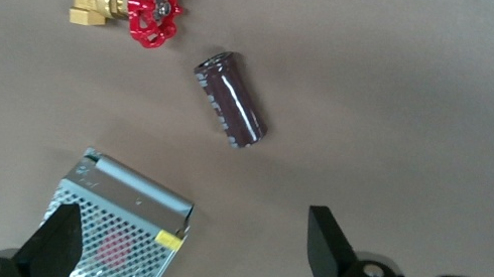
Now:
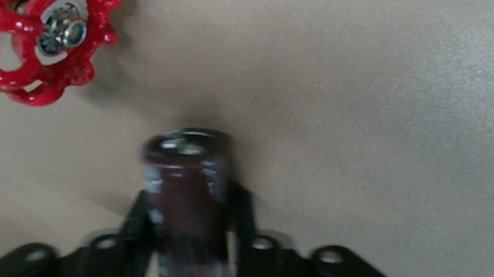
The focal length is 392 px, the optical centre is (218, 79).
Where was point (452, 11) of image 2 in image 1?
out of view
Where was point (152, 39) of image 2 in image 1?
[200, 8]
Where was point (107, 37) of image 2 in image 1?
[177, 10]
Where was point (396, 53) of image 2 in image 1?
out of view
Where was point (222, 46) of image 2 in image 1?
[237, 4]
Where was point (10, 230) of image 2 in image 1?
[142, 136]
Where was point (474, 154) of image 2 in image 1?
[387, 32]
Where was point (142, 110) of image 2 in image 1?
[202, 48]
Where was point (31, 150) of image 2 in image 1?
[147, 85]
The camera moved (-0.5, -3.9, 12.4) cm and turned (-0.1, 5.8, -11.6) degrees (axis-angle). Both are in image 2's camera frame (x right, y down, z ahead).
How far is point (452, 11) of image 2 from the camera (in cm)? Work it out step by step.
In image 1: out of view, so can't triangulate
Depth ~ 12.9 cm
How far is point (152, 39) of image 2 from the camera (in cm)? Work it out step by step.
In image 1: (200, 8)
Lens distortion: small
Without the rotation = (200, 8) rotated by (0.1, -5.8, 11.6) degrees = (175, 1)
Shift in y = 1 - 39 = -38 px
Pixels from centre = 1 - 79 = -78 px
Depth = (focal length * move down - pixels from centre * move ahead) / shift = (392 * (-3.9) - (-78) * 12.4) / (-38) = (-1528.8 - (-967.2)) / (-38) = -561.6 / (-38) = 14.8 cm
